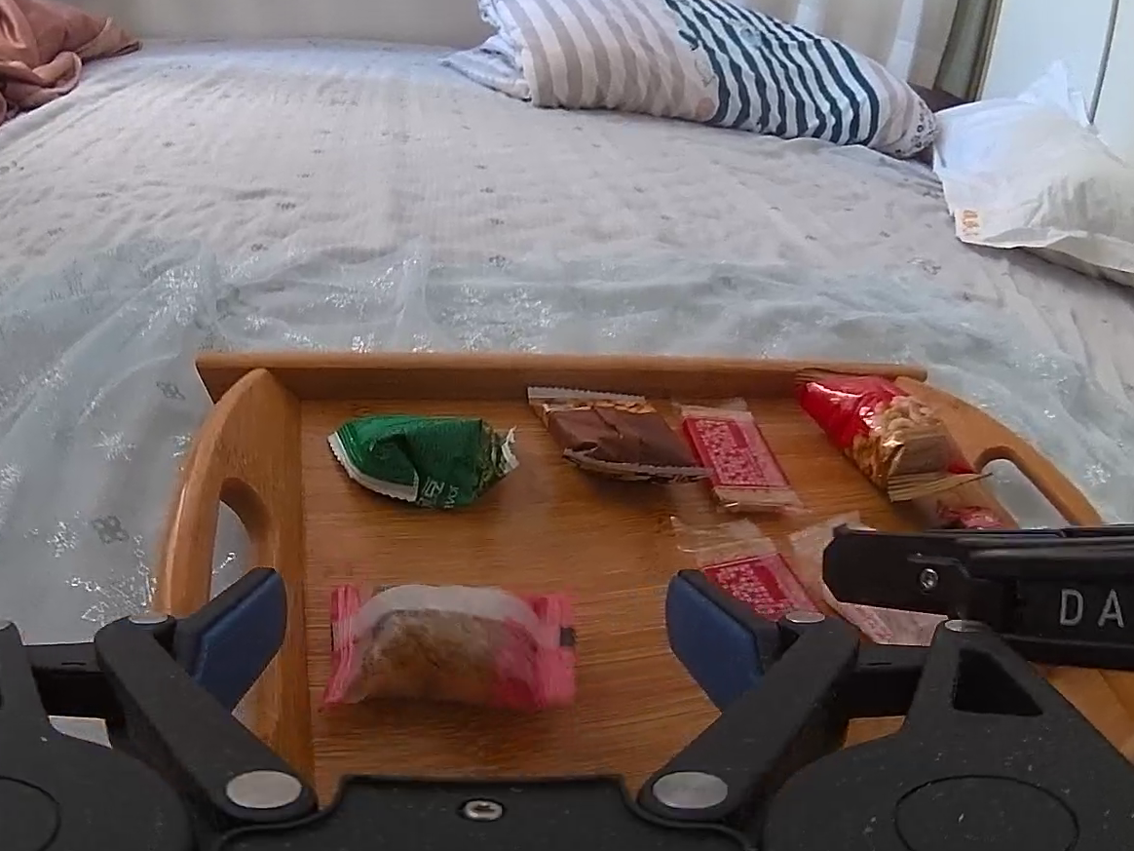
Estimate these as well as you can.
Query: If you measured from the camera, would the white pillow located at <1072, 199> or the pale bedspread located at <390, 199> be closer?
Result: the pale bedspread
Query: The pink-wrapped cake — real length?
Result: about 6.4 centimeters
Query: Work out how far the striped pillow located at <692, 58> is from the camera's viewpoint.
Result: about 102.2 centimeters
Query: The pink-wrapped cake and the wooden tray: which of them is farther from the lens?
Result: the wooden tray
